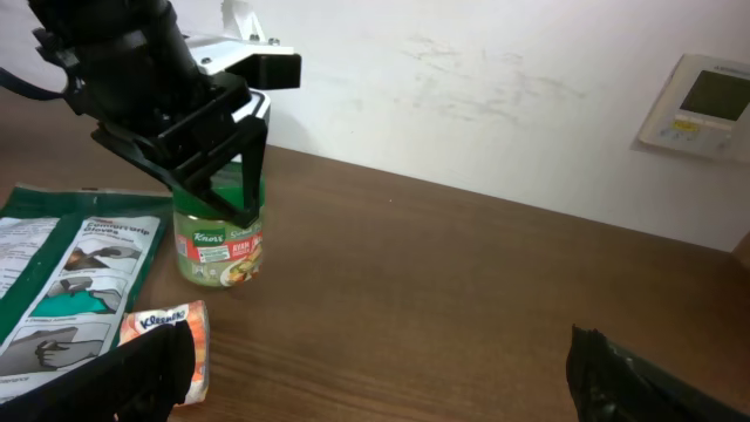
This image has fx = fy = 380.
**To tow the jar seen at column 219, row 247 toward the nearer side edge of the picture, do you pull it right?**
no

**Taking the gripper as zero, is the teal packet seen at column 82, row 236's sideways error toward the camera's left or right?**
left

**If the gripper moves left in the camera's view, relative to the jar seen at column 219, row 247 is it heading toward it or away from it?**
toward it

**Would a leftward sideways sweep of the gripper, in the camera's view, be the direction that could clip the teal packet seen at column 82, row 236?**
yes

